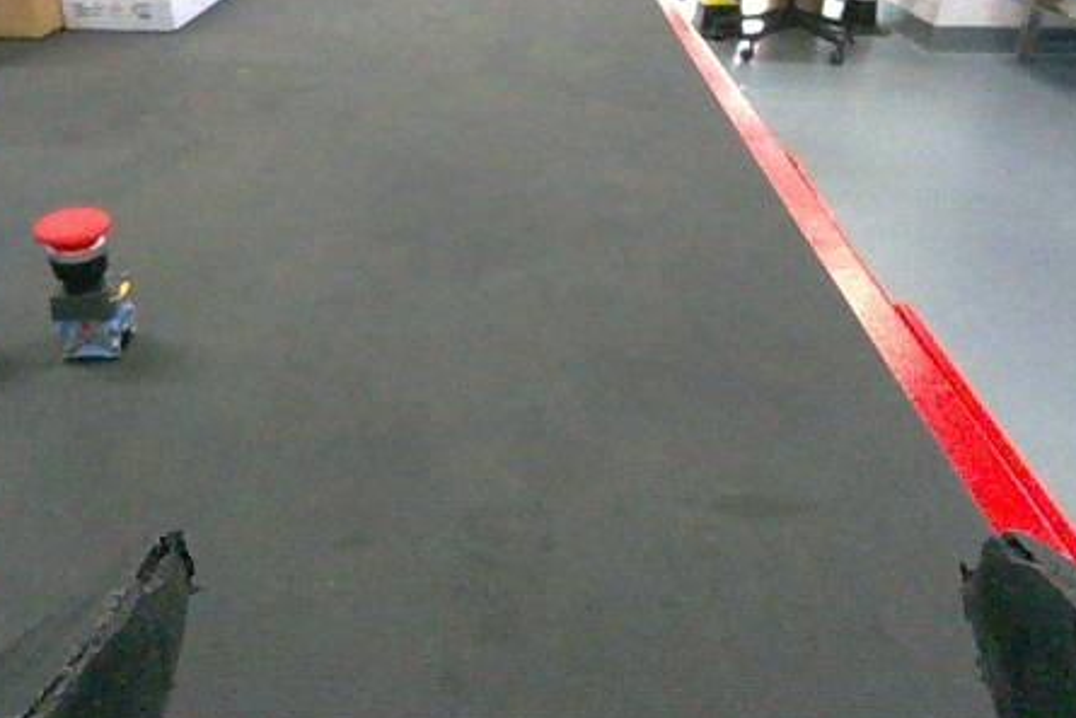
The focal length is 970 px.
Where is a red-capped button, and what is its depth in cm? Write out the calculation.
Pixel: (73, 228)
Edges: (35, 229), (107, 229)
Size in the image = 107 - 35 = 72 px
True size ≈ 3.7 cm
Depth = focal length * true size / size in the image = 970 * 3.7 / 72 = 49.8 cm
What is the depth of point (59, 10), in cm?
114.8
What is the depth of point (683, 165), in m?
0.81
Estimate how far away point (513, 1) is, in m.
1.32
